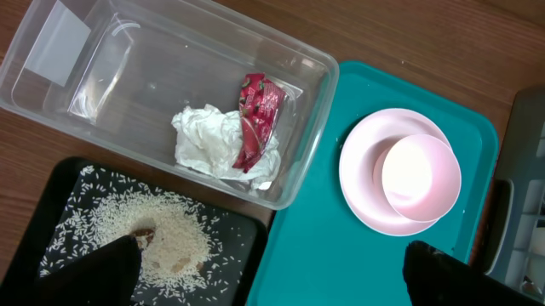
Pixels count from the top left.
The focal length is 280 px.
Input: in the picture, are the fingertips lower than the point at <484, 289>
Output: No.
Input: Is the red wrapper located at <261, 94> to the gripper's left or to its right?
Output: left
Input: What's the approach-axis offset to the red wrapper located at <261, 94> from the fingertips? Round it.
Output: About 0.29m, forward only.
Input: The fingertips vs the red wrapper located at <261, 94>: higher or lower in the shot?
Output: The fingertips are lower in the shot.
